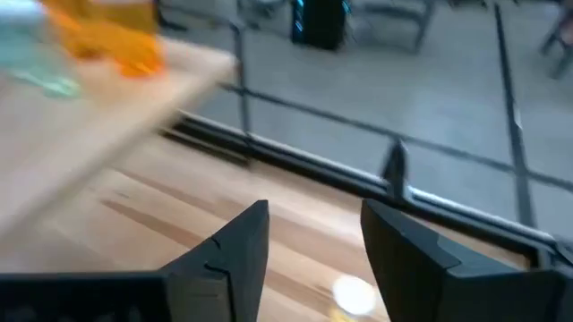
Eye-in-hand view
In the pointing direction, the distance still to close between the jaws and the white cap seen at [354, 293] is 6 centimetres.
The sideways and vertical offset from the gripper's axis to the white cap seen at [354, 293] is 3 centimetres to the right and 10 centimetres down.
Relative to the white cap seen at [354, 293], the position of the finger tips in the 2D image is higher.
